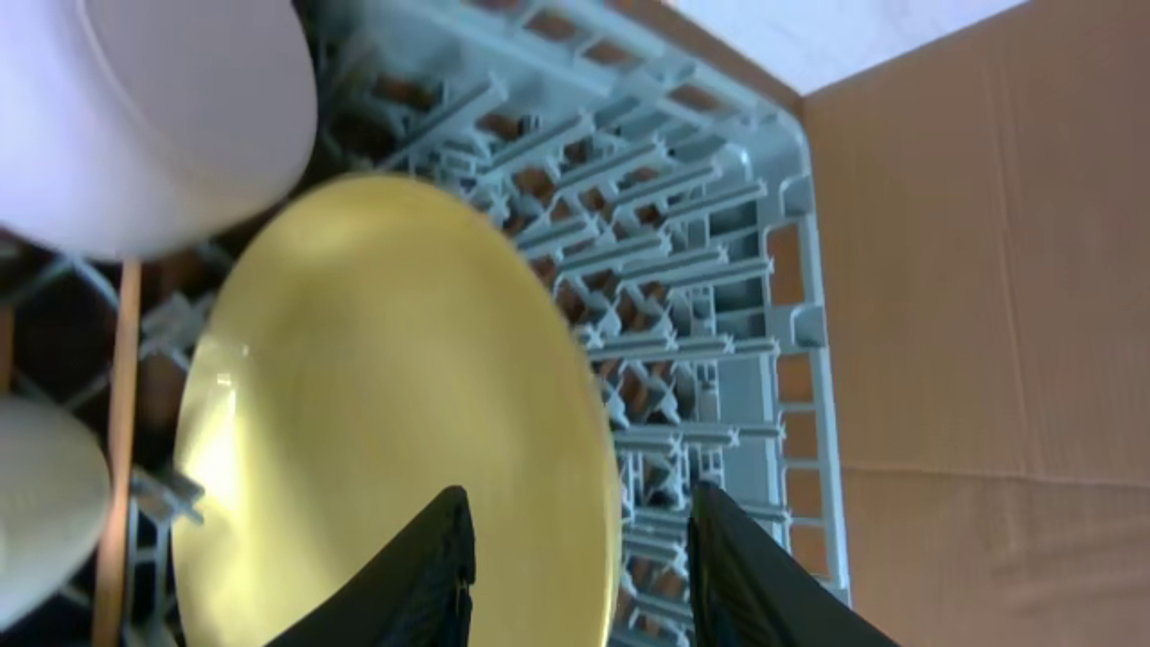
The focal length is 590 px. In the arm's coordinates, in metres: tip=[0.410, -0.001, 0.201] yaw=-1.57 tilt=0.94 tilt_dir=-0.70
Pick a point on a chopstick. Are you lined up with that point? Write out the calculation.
Chopstick: pixel (123, 450)
Spot straight below the gripper: (306, 495)
Gap right in the picture ≈ -0.048 m
Gap up in the picture ≈ 0.014 m
Picture right, in the arm's axes = (cos(yaw), sin(yaw)) = (cos(-1.57), sin(-1.57)) = (0.001, -1.000)
Picture up, in the arm's axes = (-sin(yaw), cos(yaw)) = (1.000, 0.001)
Move = gap right × picture right + gap up × picture up = -0.048 × (0.001, -1.000) + 0.014 × (1.000, 0.001) = (0.014, 0.048) m
New position = tip + move = (0.410, -0.001) + (0.014, 0.048) = (0.424, 0.047) m
Distance to move = √(0.014² + 0.048²) = 0.050 m
Lined up (within 0.02 m)? 0.050 ≥ 0.02, so no
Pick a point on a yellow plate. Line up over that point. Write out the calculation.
Yellow plate: pixel (360, 396)
Spot straight below the gripper: (306, 495)
Gap right in the picture ≈ 0.007 m
Gap up in the picture ≈ 0.032 m
Picture right, in the arm's axes = (cos(yaw), sin(yaw)) = (cos(-1.57), sin(-1.57)) = (0.001, -1.000)
Picture up, in the arm's axes = (-sin(yaw), cos(yaw)) = (1.000, 0.001)
Move = gap right × picture right + gap up × picture up = 0.007 × (0.001, -1.000) + 0.032 × (1.000, 0.001) = (0.032, -0.007) m
New position = tip + move = (0.410, -0.001) + (0.032, -0.007) = (0.442, -0.008) m
Distance to move = √(0.032² + (-0.007)²) = 0.033 m
Lined up already (within 0.02 m)? 0.033 ≥ 0.02, so no
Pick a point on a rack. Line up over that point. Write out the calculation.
Rack: pixel (719, 252)
Spot straight below the gripper: (306, 495)
Gap right in the picture ≈ 0.252 m
Gap up in the picture ≈ 0.149 m
Picture right, in the arm's axes = (cos(yaw), sin(yaw)) = (cos(-1.57), sin(-1.57)) = (0.001, -1.000)
Picture up, in the arm's axes = (-sin(yaw), cos(yaw)) = (1.000, 0.001)
Move = gap right × picture right + gap up × picture up = 0.252 × (0.001, -1.000) + 0.149 × (1.000, 0.001) = (0.149, -0.252) m
New position = tip + move = (0.410, -0.001) + (0.149, -0.252) = (0.559, -0.253) m
Distance to move = √(0.149² + (-0.252)²) = 0.293 m
Lined up already (within 0.02 m)? 0.293 ≥ 0.02, so no
